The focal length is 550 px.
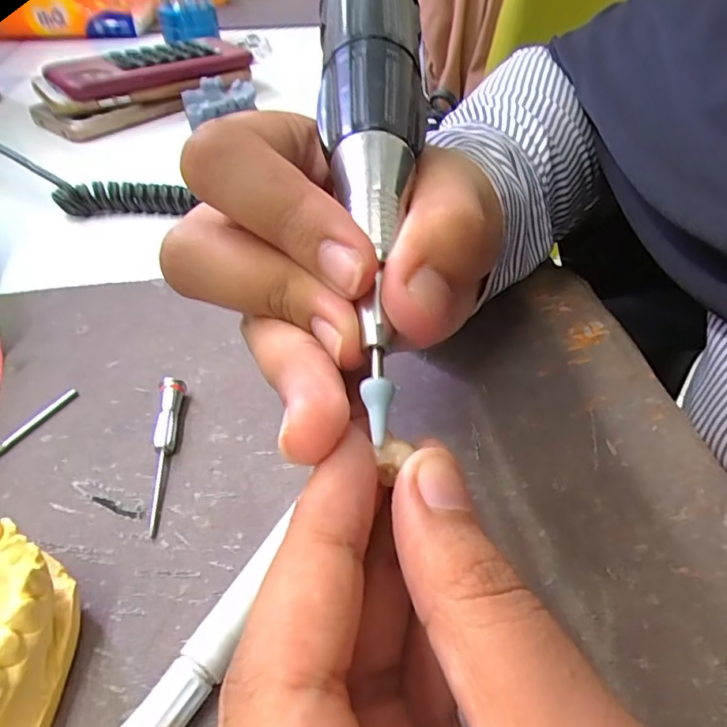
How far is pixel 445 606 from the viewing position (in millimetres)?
79

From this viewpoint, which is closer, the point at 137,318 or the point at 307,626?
the point at 307,626

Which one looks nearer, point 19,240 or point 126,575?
point 126,575

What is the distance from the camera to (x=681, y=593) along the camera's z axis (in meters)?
0.152

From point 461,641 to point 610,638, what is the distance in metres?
0.092

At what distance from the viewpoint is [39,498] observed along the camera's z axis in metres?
0.175

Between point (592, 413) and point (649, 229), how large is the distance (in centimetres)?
8.2

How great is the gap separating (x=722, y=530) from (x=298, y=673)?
0.154 metres

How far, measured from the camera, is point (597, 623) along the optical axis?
0.146 meters

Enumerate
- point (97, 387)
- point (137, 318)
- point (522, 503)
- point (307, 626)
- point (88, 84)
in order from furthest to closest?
point (88, 84), point (137, 318), point (97, 387), point (522, 503), point (307, 626)

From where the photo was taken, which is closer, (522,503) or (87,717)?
(87,717)

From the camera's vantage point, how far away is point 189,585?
154 mm

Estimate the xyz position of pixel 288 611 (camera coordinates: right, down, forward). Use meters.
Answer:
(-0.010, 0.033, 0.073)

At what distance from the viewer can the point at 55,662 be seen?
132mm

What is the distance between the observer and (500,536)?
16.5 centimetres

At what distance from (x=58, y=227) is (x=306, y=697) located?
0.323 m

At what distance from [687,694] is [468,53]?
854mm

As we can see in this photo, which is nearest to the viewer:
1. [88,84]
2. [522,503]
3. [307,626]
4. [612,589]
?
[307,626]

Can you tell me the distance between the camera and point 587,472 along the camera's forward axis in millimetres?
182

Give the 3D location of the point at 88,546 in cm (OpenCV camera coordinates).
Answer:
(-8.2, 5.5, 16.3)

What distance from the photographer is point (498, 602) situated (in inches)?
3.03

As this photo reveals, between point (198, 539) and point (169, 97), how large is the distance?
0.369 meters

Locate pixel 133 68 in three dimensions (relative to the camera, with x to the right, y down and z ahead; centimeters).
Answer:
(-17.2, -22.0, 40.8)
